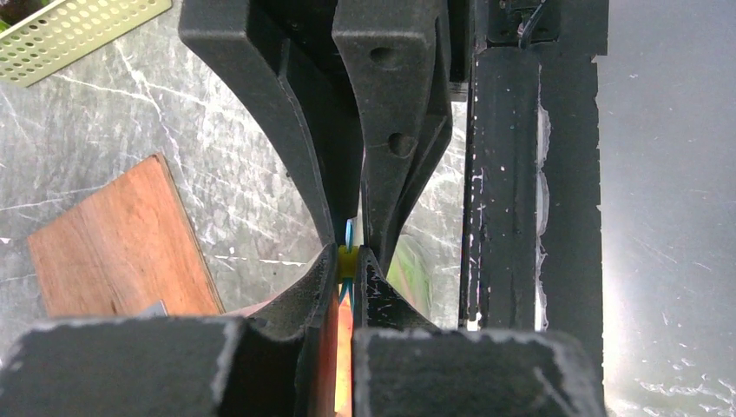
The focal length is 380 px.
range to the point at [239, 332] - 34 mm.
the point at [365, 294]/the point at [69, 216] farther from lens - The point at [69, 216].
deeper object, the point at [318, 142] vs the point at [187, 210] - The point at [187, 210].
the point at [174, 235] camera distance - 437 mm.
camera range to the point at [46, 102] - 531 mm.
